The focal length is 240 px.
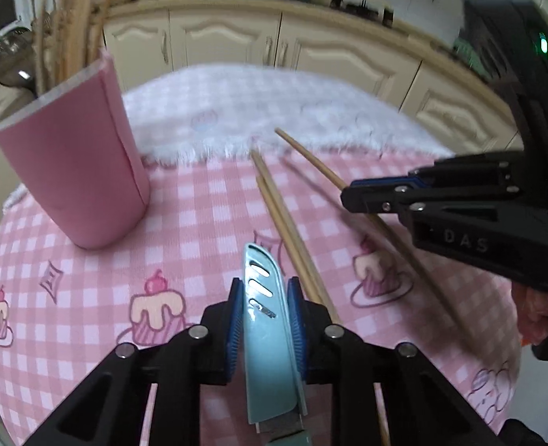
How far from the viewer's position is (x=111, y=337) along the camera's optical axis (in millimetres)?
107

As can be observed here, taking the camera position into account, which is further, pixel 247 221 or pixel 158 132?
pixel 158 132

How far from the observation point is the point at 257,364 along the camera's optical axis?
0.313ft

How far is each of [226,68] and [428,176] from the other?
293mm

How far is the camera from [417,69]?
0.480 m

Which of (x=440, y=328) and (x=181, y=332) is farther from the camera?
(x=440, y=328)

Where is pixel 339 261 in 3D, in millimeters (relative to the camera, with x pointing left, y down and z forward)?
(-43, 25, 156)

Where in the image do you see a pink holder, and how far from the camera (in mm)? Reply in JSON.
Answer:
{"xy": [79, 166], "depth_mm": 89}

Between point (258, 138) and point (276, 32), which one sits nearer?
point (258, 138)

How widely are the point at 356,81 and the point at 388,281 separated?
0.645 metres

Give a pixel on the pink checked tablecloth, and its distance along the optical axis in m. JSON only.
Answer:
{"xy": [191, 229], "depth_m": 0.154}

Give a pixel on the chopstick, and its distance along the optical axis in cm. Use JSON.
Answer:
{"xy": [306, 155], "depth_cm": 18.6}

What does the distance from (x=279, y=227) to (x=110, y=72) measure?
13.9 cm

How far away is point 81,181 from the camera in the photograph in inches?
3.71

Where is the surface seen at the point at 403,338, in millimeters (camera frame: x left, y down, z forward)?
(-86, 76, 131)

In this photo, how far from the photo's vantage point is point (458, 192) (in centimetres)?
8.8

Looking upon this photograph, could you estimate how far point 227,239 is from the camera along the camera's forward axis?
15.4 centimetres

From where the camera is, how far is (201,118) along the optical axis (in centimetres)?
21.6

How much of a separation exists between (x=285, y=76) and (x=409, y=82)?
474 millimetres

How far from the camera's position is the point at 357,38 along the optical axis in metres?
0.484
